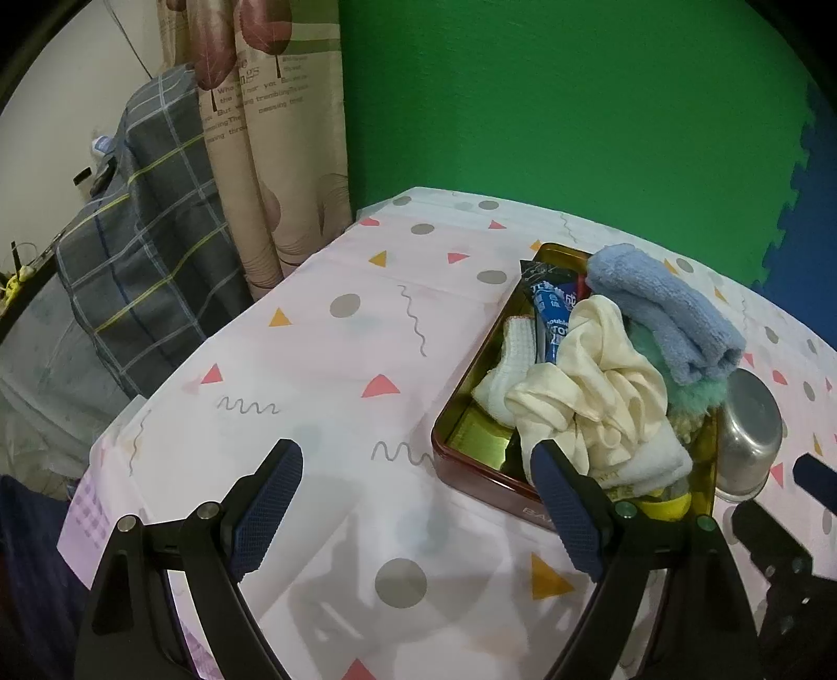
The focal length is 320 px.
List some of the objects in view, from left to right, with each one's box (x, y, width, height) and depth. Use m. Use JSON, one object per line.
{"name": "brown metal tin box", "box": [432, 243, 285, 287], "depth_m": 0.208}
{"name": "white folded cloth", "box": [472, 316, 64, 112], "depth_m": 0.216}
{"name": "white folded cloth", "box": [505, 296, 162, 185], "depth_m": 0.126}
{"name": "blue toothpaste tube", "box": [521, 262, 58, 101], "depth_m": 0.210}
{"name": "yellow object", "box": [531, 553, 44, 47], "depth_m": 0.143}
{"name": "blue folded towel", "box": [586, 244, 159, 141], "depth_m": 0.132}
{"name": "yellow object", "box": [636, 493, 56, 29], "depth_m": 0.129}

